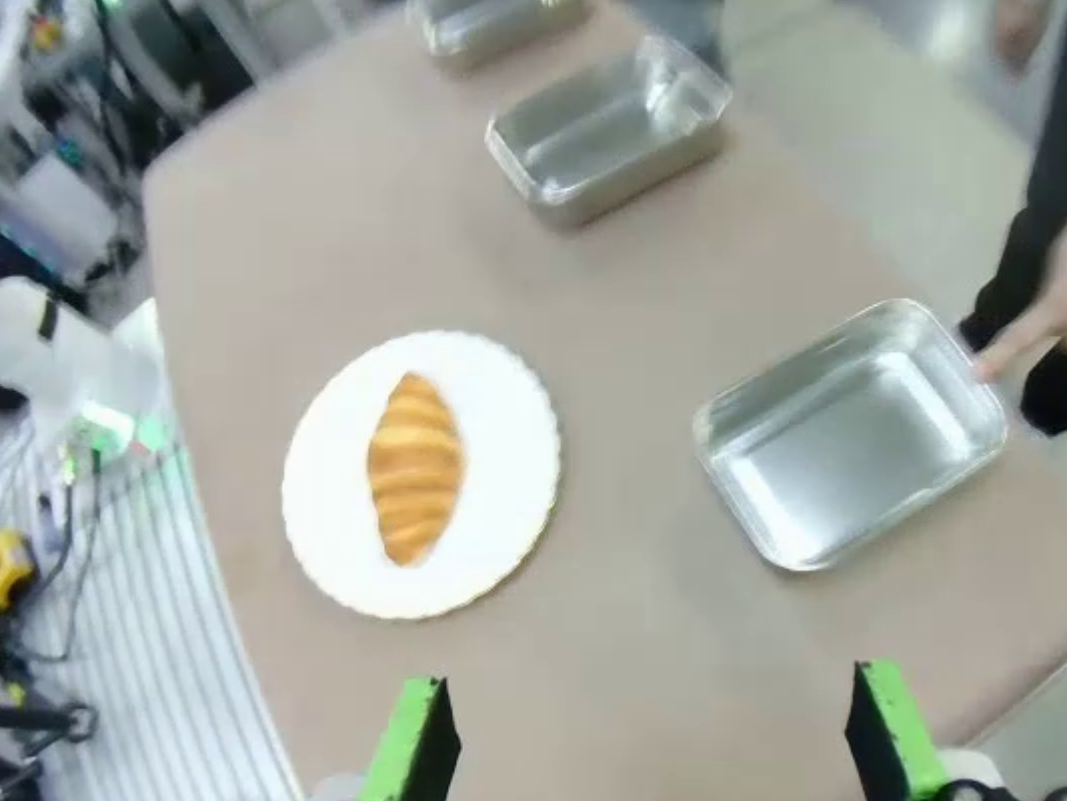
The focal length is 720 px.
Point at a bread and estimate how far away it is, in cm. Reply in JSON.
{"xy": [415, 451], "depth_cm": 48.5}
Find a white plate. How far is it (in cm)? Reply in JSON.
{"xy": [499, 403], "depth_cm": 52.8}
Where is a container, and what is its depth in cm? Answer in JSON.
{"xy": [863, 427], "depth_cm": 48.6}
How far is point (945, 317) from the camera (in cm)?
145.7
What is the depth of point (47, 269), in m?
1.70
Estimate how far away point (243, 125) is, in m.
0.71
